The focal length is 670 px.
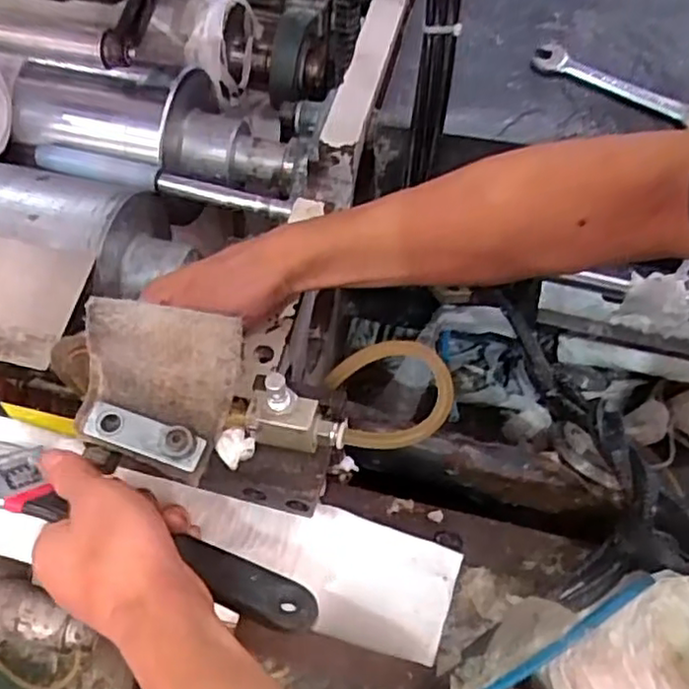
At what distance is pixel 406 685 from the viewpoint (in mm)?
351

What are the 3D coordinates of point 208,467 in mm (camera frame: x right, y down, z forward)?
(-74, 67, 360)

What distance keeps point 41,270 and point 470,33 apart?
411mm

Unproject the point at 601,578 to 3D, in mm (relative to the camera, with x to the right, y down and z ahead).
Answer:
(134, 122, 345)

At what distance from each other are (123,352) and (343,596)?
0.186 metres

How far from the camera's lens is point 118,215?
530mm

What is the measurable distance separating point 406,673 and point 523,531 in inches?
4.35

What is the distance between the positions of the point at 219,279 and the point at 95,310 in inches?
3.82

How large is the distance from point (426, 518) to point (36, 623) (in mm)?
247

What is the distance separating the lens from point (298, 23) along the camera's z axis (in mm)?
655

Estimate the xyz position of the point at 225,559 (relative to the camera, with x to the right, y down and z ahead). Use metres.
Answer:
(-0.063, 0.113, 0.343)

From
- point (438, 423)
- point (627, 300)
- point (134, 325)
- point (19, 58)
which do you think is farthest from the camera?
point (19, 58)

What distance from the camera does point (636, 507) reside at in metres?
0.376

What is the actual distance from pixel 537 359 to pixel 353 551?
0.734 ft

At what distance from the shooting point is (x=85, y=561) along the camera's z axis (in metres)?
0.303

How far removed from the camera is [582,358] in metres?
0.652

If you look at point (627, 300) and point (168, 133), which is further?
point (168, 133)

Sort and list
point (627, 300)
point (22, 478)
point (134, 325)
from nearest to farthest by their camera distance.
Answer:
point (134, 325)
point (22, 478)
point (627, 300)

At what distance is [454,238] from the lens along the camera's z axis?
41.1cm

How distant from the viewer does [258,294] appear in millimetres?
404

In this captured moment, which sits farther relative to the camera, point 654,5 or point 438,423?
point 654,5

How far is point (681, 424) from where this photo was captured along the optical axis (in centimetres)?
60.8

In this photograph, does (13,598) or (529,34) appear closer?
(13,598)
